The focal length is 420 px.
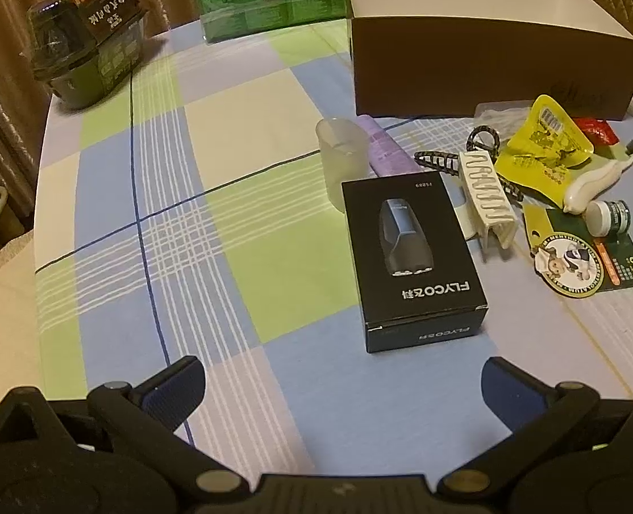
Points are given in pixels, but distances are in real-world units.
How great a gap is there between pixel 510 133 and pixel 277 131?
0.246 m

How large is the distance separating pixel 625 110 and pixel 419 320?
1.355 ft

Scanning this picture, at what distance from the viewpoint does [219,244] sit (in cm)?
36.5

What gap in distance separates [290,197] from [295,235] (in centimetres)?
4.6

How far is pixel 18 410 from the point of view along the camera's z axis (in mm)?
75

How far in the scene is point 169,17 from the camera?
129.0 cm

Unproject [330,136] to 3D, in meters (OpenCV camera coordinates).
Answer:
(0.010, -0.096, 0.328)

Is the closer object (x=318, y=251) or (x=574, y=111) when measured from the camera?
(x=318, y=251)

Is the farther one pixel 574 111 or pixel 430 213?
pixel 574 111

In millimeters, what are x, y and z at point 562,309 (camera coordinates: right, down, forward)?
(189, 41, 285)

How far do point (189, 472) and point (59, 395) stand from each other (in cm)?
30.9

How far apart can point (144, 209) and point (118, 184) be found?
0.206 ft

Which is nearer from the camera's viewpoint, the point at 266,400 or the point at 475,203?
the point at 266,400

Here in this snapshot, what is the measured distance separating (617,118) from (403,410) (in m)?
0.445

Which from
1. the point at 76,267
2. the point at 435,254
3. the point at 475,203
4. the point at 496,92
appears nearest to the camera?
the point at 435,254

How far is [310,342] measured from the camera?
0.300 metres

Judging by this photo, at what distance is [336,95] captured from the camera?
0.475m

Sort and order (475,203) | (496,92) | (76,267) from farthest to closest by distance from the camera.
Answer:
(496,92) → (76,267) → (475,203)

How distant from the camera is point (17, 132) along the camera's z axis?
127.7 centimetres

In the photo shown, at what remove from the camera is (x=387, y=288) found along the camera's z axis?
266 mm

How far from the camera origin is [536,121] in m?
0.366

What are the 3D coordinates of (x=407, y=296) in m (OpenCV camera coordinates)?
(0.057, 0.025, 0.261)

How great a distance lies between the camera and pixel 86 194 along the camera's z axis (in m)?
0.427
